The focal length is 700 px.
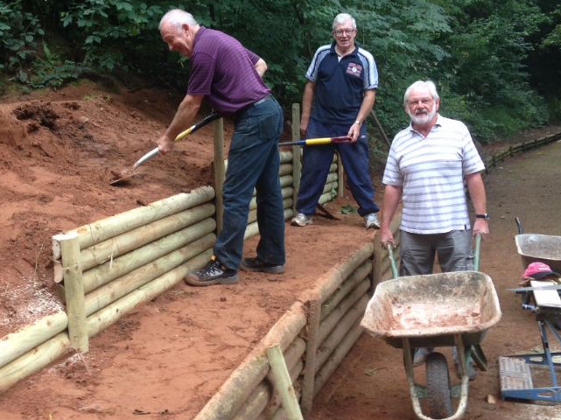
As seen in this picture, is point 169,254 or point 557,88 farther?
point 557,88

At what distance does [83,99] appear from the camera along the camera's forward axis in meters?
7.17

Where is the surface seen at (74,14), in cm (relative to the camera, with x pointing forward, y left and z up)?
(749, 221, 210)

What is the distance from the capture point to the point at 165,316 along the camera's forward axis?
4259 mm

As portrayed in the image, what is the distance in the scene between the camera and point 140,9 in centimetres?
705

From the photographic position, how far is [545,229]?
10.3 metres

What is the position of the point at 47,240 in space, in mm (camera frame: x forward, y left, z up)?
(3964, 1319, -171)

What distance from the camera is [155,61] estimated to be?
28.5ft

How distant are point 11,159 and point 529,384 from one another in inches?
152

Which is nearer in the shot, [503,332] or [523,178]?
[503,332]

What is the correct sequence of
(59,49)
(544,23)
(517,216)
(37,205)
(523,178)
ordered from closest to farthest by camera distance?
(37,205)
(59,49)
(517,216)
(523,178)
(544,23)

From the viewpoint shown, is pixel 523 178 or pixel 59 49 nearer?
pixel 59 49

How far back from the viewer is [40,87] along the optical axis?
7.65 metres

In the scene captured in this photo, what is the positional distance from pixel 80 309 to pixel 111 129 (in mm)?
2975

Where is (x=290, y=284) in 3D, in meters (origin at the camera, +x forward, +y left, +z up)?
(4.99, -0.07, -0.53)

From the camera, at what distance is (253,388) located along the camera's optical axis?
11.2ft

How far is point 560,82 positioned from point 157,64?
28.6 metres

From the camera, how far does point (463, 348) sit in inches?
159

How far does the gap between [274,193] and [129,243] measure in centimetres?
134

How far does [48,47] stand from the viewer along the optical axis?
831 cm

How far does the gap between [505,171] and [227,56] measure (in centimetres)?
1384

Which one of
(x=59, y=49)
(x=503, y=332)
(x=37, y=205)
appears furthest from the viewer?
(x=59, y=49)

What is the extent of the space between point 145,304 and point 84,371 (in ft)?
3.04
